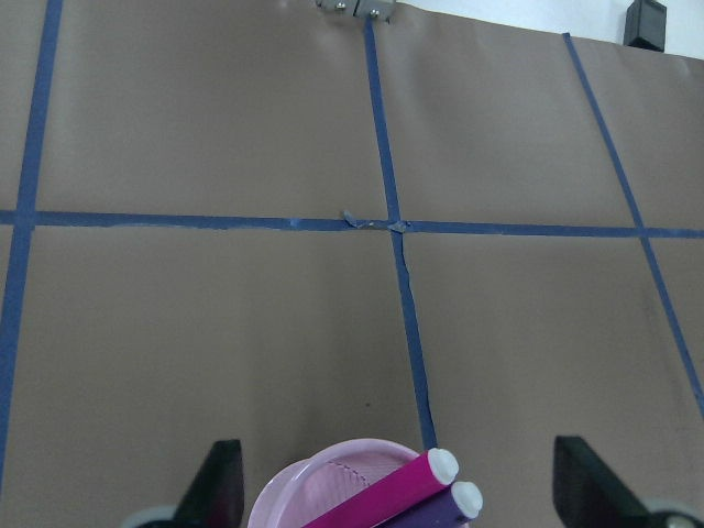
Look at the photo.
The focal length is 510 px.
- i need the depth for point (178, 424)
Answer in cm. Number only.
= 29.3
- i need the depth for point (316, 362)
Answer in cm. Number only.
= 33.0
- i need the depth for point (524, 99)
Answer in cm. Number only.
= 48.8
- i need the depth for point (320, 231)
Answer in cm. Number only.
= 36.8
